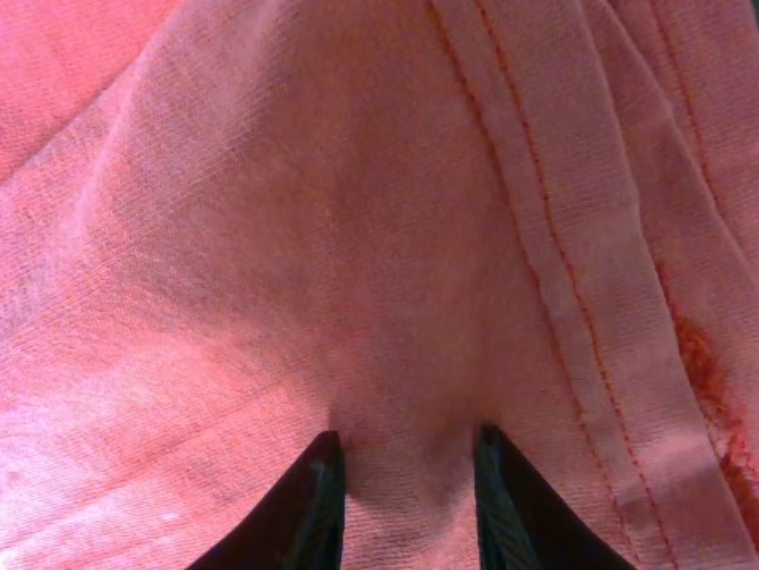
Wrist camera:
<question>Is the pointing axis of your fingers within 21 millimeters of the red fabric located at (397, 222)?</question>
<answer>nope</answer>
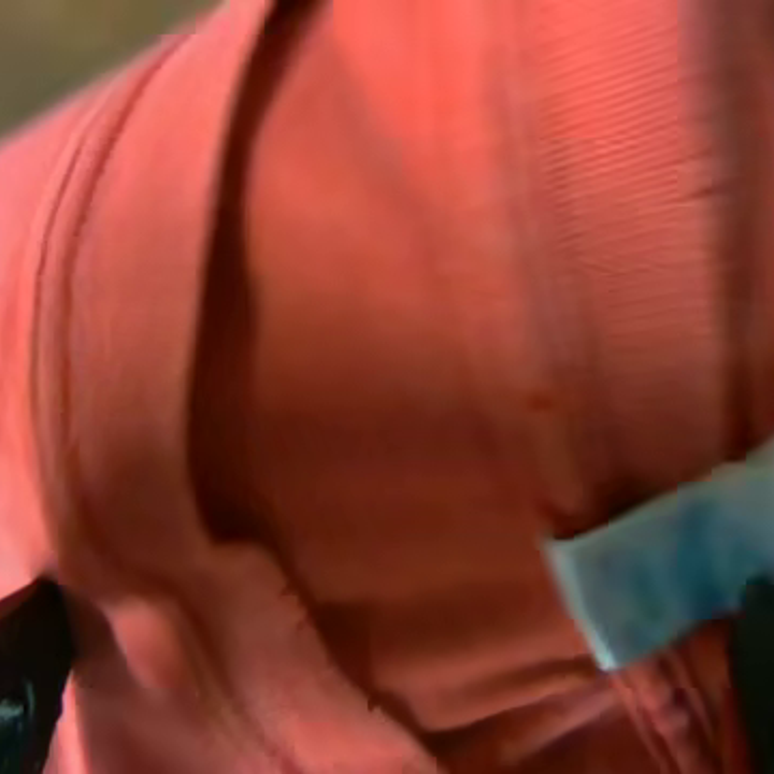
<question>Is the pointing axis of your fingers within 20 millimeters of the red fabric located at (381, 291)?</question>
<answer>nope</answer>
